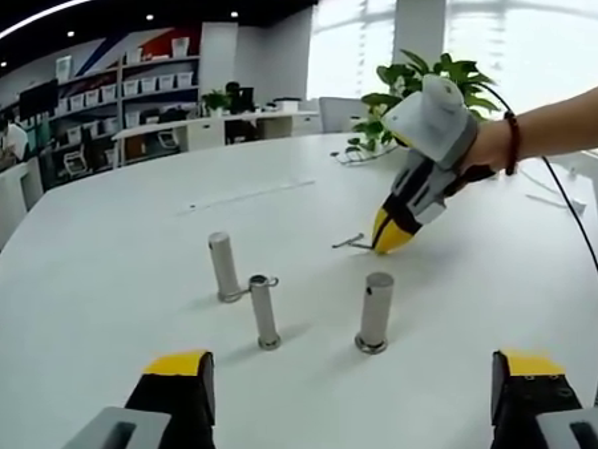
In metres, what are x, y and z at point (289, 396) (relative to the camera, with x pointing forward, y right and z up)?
(0.164, -0.011, -0.115)

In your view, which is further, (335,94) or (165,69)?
(165,69)

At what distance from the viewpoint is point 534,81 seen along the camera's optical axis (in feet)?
4.827

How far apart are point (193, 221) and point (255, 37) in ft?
20.585

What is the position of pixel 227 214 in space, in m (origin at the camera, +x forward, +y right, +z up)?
(0.444, -0.115, 0.016)

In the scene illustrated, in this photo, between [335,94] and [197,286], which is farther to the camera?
[335,94]

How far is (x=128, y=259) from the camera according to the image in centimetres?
32.1

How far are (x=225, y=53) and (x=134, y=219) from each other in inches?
228.50

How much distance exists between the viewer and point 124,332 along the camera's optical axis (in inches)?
8.26

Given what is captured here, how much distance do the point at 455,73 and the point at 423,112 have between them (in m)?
0.635

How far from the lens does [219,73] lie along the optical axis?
4.981 meters

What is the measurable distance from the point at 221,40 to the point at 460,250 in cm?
611.6

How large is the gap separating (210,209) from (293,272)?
0.773 feet

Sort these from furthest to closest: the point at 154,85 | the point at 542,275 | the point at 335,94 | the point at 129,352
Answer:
1. the point at 154,85
2. the point at 335,94
3. the point at 542,275
4. the point at 129,352

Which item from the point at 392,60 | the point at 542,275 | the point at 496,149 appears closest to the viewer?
the point at 496,149

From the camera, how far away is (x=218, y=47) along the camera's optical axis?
15.623ft

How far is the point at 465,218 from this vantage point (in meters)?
0.421

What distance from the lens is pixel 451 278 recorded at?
274mm

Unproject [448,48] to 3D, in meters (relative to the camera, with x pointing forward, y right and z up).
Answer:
(2.094, 1.388, 1.781)

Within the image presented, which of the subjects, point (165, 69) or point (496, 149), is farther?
point (165, 69)

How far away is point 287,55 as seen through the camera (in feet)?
15.736

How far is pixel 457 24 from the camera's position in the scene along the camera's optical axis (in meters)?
1.901

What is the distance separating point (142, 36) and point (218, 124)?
3.607m
